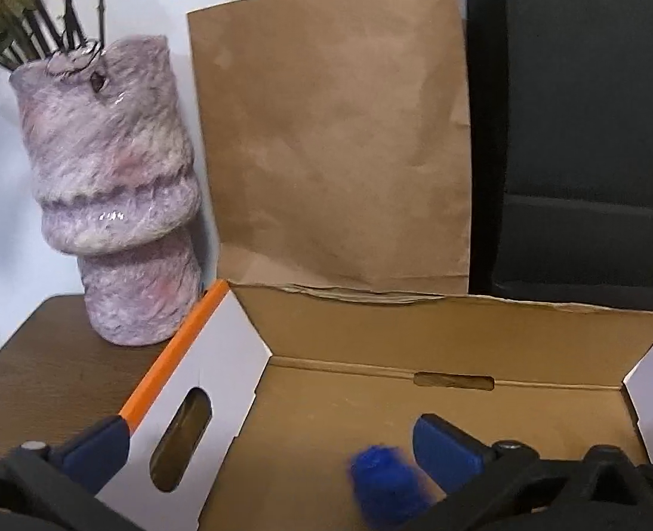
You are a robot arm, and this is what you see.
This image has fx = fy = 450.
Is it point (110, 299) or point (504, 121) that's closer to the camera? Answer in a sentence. Pretty sure it's point (504, 121).
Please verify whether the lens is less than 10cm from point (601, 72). No.
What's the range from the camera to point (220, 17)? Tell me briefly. Maybe 28.7cm.
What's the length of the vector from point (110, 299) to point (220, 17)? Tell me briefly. roughly 23.2cm
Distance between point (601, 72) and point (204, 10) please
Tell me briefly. About 27.9cm apart.
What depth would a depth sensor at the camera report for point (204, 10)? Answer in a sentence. That's 28.7cm.
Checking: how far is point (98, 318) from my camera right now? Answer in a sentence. It's about 33.0cm away.
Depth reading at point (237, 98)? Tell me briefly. About 30.8cm.
